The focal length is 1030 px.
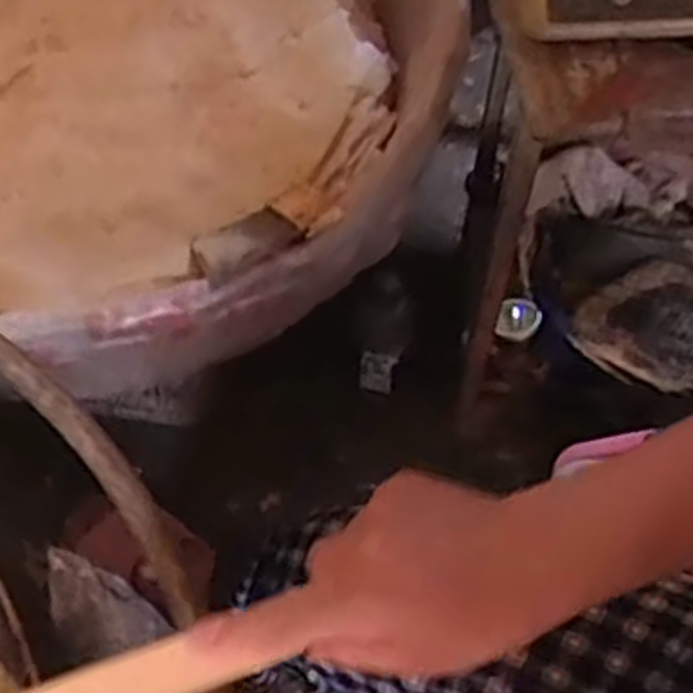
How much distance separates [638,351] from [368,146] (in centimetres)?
35.7

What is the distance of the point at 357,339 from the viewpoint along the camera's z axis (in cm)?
111.5

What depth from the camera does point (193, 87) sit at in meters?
1.02

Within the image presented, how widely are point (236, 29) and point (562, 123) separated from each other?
0.46 m

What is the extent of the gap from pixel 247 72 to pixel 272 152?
0.09m

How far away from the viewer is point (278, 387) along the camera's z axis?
1175 millimetres

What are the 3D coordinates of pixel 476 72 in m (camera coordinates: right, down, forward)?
(0.180, -0.380, 1.438)

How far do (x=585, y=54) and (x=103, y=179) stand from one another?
18.31 inches

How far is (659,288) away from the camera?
1.14 meters

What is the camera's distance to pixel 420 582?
1.469 ft

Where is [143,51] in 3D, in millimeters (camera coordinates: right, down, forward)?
(-205, -297, 1039)

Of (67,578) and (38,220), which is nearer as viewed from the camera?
(67,578)

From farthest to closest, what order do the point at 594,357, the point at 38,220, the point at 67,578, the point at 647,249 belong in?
1. the point at 647,249
2. the point at 594,357
3. the point at 38,220
4. the point at 67,578

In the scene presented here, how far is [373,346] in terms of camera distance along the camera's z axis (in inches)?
44.00

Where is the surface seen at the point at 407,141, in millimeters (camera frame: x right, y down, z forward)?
(51, -172, 865)

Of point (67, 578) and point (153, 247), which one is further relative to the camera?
point (153, 247)

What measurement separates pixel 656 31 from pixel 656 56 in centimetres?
1.7

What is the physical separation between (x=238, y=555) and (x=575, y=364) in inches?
16.31

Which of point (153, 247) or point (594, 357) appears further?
point (594, 357)

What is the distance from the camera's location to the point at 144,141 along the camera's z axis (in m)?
0.99

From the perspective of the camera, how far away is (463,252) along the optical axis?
133.8 centimetres

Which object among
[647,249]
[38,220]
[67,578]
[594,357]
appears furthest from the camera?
[647,249]

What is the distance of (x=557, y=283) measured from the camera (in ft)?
3.71
